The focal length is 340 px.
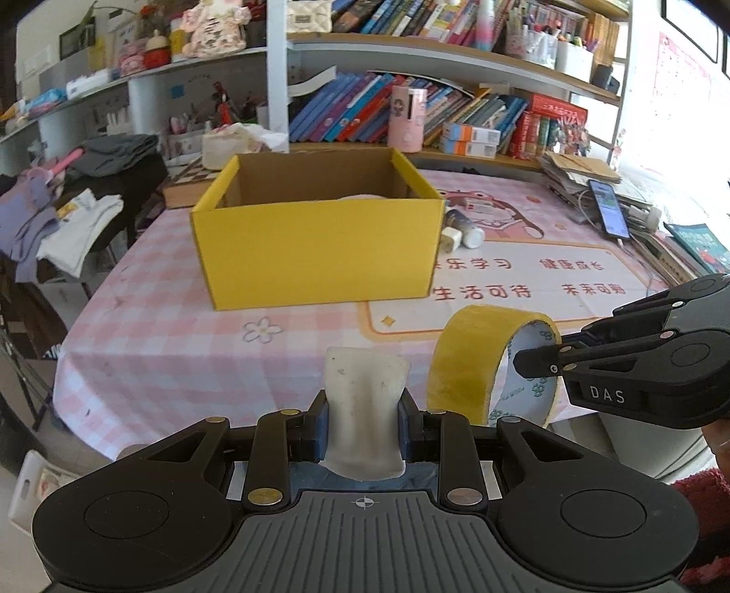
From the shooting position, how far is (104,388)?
1.059 feet

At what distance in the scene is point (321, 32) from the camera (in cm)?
55.2

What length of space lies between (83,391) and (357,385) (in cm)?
41.4

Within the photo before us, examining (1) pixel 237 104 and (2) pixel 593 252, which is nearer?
(2) pixel 593 252

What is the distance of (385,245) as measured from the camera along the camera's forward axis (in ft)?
1.07

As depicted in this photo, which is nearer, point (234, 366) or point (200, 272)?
point (234, 366)

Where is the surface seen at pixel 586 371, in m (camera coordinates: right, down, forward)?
(0.095, 0.025, 0.123)

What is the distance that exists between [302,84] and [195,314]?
62.1 centimetres

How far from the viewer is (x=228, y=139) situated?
0.54m

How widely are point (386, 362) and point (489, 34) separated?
34.93 inches

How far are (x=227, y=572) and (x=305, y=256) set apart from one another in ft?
0.98

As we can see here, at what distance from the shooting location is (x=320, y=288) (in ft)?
1.15

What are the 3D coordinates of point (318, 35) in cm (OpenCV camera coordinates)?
(-10.7, -61.1, 55.3)

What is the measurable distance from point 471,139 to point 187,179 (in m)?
0.67

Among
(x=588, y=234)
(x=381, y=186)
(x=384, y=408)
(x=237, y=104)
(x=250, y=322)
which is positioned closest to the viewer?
(x=384, y=408)

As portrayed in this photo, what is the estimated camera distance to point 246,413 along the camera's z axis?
34.9 centimetres

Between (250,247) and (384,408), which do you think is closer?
(384,408)

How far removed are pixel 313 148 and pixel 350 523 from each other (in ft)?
2.75

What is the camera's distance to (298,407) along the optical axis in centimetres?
34.8

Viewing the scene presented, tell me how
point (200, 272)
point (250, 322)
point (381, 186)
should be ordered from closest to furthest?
point (250, 322), point (200, 272), point (381, 186)

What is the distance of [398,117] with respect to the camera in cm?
69.9

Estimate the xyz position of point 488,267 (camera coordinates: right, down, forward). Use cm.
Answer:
(16.7, -6.5, 44.2)

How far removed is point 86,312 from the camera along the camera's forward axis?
0.33 meters
